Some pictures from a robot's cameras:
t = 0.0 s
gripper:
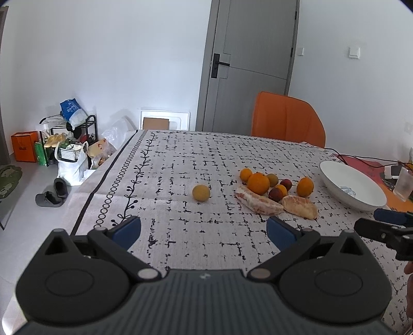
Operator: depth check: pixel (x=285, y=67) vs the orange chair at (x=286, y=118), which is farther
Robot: pixel (x=285, y=67)
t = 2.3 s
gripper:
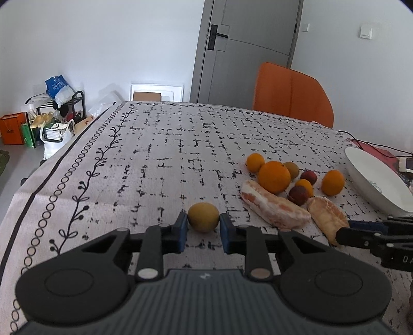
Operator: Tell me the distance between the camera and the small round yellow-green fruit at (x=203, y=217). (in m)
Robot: 0.14
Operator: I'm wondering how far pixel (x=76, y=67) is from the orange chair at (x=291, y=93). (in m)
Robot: 1.74
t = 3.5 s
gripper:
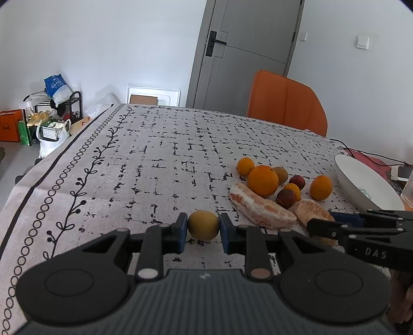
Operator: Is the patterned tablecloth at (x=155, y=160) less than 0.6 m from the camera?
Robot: Yes.
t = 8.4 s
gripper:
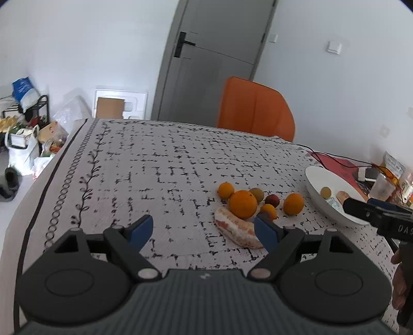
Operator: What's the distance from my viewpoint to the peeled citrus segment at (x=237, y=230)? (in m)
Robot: 0.23
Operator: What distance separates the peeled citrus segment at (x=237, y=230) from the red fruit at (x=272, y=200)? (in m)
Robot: 0.10
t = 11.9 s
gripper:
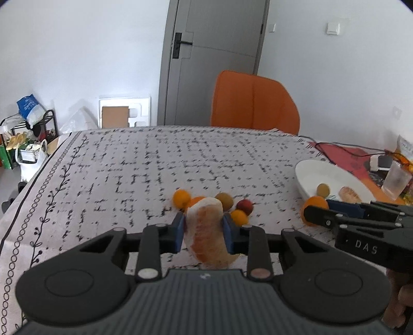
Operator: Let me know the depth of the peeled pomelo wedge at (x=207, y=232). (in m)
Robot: 0.14
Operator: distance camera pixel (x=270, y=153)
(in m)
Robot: 0.44
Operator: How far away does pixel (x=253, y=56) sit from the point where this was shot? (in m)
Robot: 1.53
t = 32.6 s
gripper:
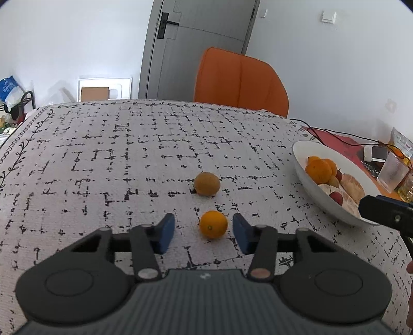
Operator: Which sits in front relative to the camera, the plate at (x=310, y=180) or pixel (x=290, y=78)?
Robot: plate at (x=310, y=180)
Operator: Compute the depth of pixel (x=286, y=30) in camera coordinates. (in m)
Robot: 1.01
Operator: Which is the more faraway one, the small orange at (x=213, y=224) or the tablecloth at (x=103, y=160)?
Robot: tablecloth
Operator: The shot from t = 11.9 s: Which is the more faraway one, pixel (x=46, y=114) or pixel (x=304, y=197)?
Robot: pixel (x=46, y=114)
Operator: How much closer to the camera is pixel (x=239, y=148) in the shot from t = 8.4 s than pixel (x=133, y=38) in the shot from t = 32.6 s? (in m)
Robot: 0.70
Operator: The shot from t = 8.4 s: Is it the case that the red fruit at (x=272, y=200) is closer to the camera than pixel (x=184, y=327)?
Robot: No.
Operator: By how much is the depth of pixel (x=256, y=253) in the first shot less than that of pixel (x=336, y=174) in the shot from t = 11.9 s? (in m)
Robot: 0.14
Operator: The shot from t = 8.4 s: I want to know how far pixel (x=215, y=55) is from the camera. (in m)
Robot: 1.49
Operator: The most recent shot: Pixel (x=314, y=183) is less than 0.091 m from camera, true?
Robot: No.
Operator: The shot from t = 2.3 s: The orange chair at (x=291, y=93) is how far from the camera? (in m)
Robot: 0.77
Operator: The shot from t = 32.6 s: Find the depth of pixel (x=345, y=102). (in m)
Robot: 0.74
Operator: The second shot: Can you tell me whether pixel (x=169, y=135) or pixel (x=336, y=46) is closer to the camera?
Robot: pixel (x=169, y=135)
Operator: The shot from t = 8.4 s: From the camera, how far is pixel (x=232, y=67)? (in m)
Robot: 1.60
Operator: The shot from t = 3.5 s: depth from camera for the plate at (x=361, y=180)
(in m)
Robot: 0.34
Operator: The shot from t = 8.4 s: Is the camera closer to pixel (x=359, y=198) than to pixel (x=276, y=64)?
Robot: Yes.
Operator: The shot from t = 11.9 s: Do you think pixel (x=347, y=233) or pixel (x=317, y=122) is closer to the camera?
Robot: pixel (x=347, y=233)
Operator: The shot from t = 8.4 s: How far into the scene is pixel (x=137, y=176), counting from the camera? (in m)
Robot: 0.28
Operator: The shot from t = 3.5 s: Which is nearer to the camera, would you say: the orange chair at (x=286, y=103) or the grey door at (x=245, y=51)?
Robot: orange chair
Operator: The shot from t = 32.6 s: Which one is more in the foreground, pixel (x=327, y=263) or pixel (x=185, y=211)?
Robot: pixel (x=327, y=263)
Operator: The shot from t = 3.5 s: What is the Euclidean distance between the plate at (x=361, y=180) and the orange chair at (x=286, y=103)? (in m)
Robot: 0.59
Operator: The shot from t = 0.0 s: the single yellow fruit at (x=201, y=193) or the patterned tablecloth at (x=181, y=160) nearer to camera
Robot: single yellow fruit
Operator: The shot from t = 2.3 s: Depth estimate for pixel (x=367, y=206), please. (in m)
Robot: 0.23
